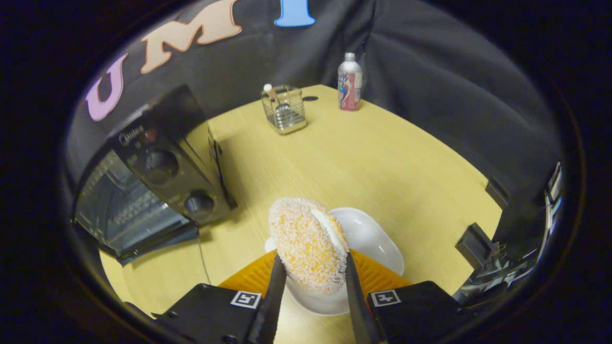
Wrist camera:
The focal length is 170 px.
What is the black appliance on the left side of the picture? A toaster oven
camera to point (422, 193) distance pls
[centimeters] Looks like 22.7cm.
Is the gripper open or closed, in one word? Closed
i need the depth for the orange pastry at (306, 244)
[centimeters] It's 10.5cm away.
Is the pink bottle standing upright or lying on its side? The pink bottle is standing upright.
